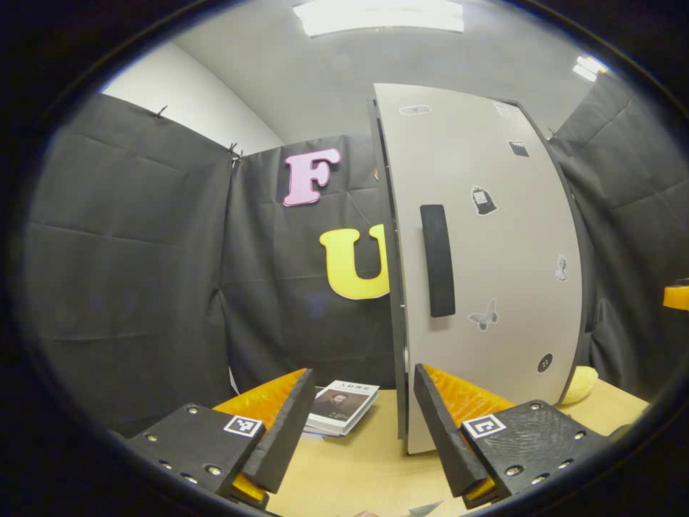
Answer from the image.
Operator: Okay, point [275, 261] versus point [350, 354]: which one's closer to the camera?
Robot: point [350, 354]
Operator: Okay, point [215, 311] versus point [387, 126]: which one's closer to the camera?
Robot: point [387, 126]
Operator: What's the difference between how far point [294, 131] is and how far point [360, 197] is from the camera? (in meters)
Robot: roughly 1.698 metres
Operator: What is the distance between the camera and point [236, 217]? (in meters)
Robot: roughly 1.128 metres
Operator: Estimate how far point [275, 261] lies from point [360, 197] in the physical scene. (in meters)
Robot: roughly 0.526 metres
